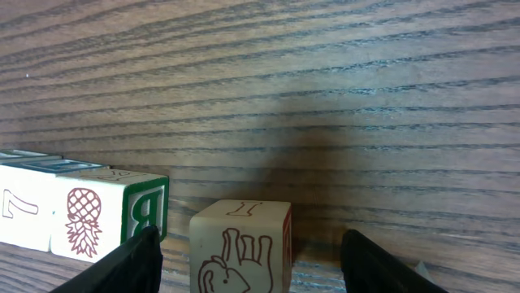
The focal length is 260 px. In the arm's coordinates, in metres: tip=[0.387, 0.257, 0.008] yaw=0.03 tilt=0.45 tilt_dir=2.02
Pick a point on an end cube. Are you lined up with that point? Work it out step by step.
End cube: at (240, 244)
Going straight down, the gripper lands at: (257, 242)
Error right in the picture ≈ -0.003 m
Error up in the picture ≈ 0.004 m
Picture right, in the arm's axes = (cos(yaw), sin(yaw)) = (cos(0.03), sin(0.03)) = (1.000, 0.030)
Picture up, in the arm's axes = (-sin(yaw), cos(yaw)) = (-0.030, 1.000)
Move = error right · picture right + error up · picture up = -0.003 · (1.000, 0.030) + 0.004 · (-0.030, 1.000) = (-0.003, 0.004) m
Goal = tip + move = (0.387, 0.257) + (-0.003, 0.004) = (0.384, 0.261) m
Distance to move = √((-0.003)² + 0.004²) = 0.005 m
Lined up (within 0.02 m)? 0.005 < 0.02, so yes
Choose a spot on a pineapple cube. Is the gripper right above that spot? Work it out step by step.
Pineapple cube: at (85, 216)
Going straight down, the gripper lands at: (257, 242)
Error right in the picture ≈ -0.060 m
Error up in the picture ≈ 0.009 m
Picture right, in the arm's axes = (cos(yaw), sin(yaw)) = (cos(0.03), sin(0.03)) = (1.000, 0.030)
Picture up, in the arm's axes = (-sin(yaw), cos(yaw)) = (-0.030, 1.000)
Move = error right · picture right + error up · picture up = -0.060 · (1.000, 0.030) + 0.009 · (-0.030, 1.000) = (-0.060, 0.007) m
Goal = tip + move = (0.387, 0.257) + (-0.060, 0.007) = (0.327, 0.264) m
Distance to move = √((-0.060)² + 0.007²) = 0.060 m
Lined up (within 0.02 m)? 0.060 ≥ 0.02, so no
